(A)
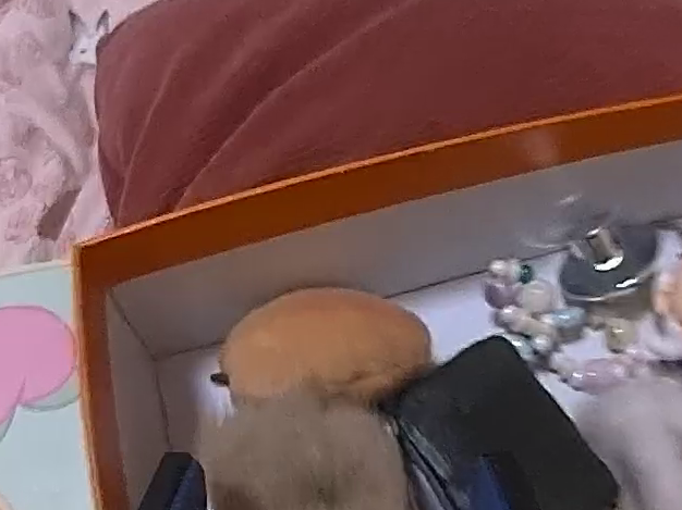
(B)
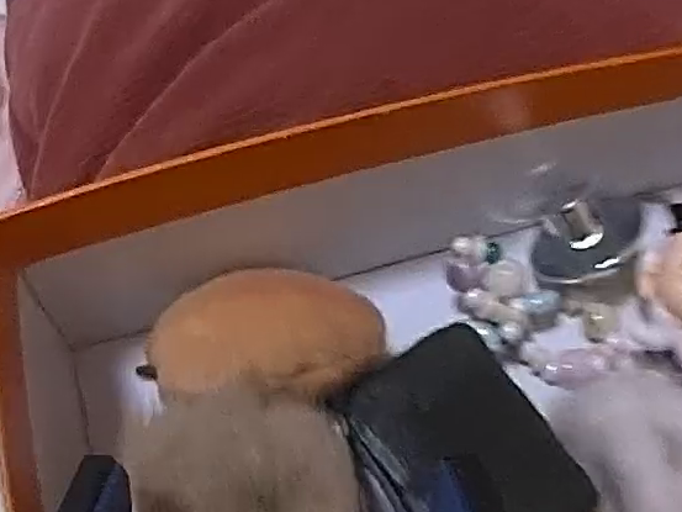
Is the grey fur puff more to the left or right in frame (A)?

right

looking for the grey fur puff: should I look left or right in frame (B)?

right

